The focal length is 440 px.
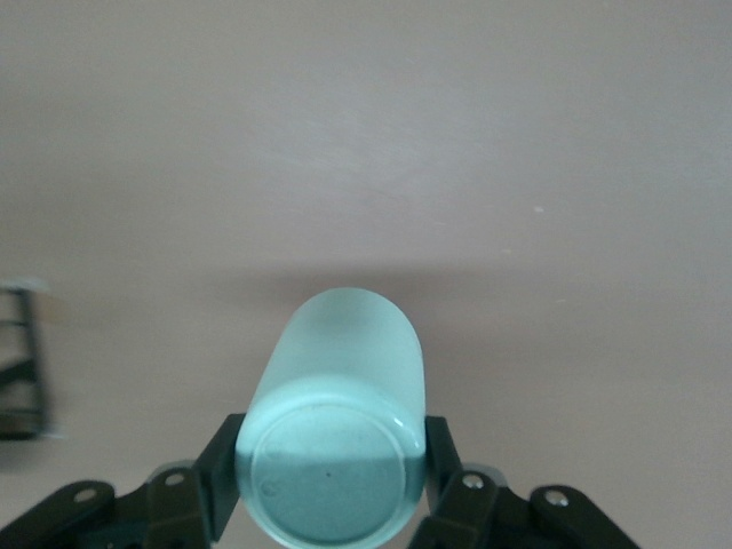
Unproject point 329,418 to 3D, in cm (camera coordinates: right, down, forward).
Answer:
(-1.1, 4.0, 12.4)

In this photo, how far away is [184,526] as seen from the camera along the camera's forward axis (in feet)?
0.300

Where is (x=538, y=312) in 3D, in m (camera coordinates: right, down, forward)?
(0.144, 0.031, 0.375)

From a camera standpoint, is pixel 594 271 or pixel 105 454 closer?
pixel 594 271

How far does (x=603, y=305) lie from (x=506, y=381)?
0.342ft

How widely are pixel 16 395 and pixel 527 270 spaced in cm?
44.9

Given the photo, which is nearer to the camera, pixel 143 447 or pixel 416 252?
pixel 416 252

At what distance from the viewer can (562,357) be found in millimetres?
381

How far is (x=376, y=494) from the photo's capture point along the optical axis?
0.413 feet

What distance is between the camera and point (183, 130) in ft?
1.153

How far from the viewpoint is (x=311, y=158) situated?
355mm

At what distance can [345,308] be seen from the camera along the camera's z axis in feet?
0.618

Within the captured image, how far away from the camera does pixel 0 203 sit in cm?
36.0

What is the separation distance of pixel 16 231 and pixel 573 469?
523 millimetres

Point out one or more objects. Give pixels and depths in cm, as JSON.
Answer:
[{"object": "cup", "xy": [343, 366], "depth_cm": 13.5}]

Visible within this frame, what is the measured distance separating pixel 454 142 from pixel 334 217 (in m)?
0.114

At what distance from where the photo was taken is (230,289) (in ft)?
1.219

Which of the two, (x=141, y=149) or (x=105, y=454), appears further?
(x=105, y=454)
